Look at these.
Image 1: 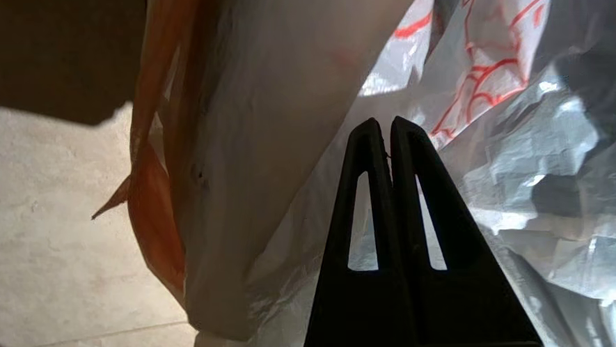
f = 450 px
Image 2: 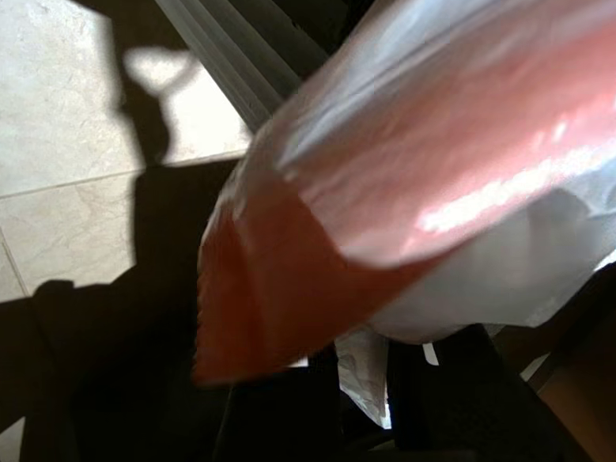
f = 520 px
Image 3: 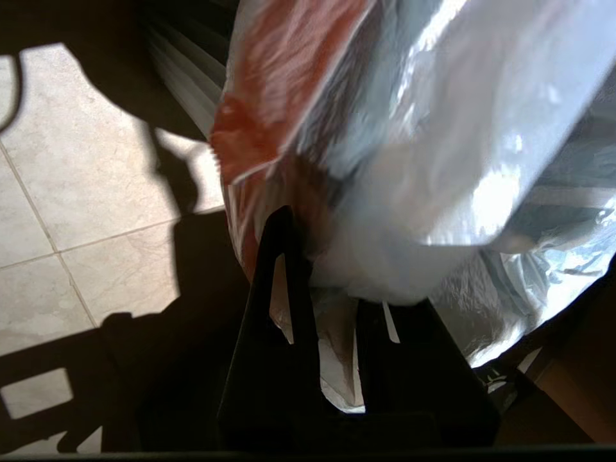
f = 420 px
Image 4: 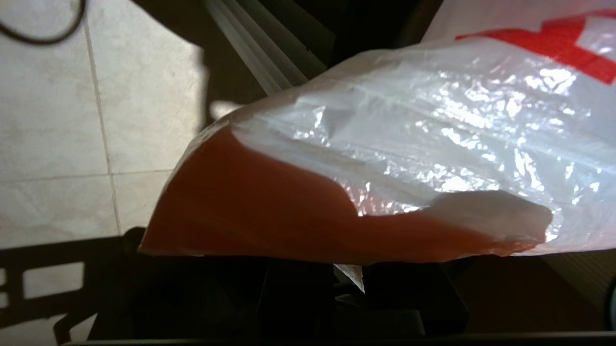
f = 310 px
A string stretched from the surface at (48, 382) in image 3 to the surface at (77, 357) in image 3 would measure 5.0 centimetres.
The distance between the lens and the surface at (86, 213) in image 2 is 43.4 centimetres.
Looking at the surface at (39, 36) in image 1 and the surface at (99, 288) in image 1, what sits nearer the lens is the surface at (39, 36) in image 1.
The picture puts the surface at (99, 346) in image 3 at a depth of 48.1 centimetres.
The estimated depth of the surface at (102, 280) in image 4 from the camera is 50.6 centimetres.
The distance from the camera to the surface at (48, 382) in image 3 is 47.7 centimetres.
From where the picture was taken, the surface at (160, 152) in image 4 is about 40.3 centimetres away.
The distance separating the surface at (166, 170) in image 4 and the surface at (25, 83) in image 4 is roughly 16.8 centimetres.
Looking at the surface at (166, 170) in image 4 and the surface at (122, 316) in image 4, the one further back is the surface at (122, 316) in image 4.
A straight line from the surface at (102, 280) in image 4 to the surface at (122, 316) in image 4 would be 12.5 centimetres long.
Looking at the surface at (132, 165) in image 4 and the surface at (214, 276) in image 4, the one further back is the surface at (214, 276) in image 4.
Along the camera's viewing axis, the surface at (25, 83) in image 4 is 29.7 centimetres out.
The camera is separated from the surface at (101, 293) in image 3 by 43.8 centimetres.
